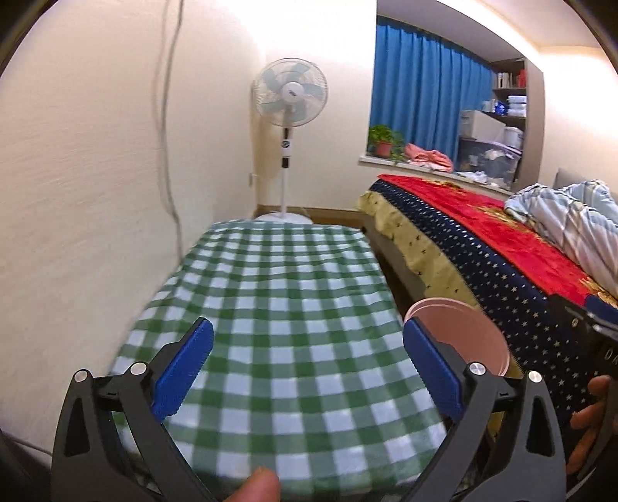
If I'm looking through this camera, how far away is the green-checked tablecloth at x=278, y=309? 41.1 centimetres.
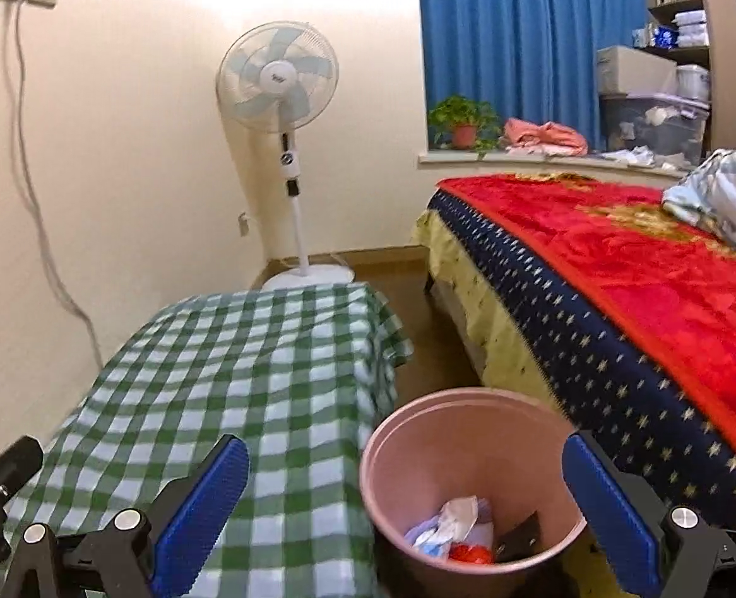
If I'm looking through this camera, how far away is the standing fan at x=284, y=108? 130.4 centimetres.
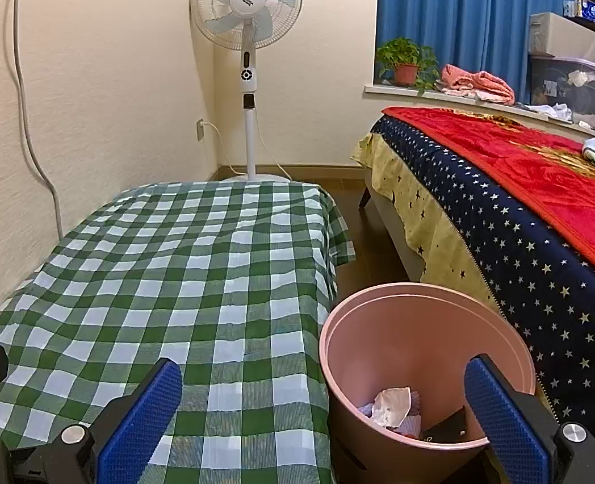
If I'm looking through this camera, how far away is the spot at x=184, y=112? 121.5 centimetres.
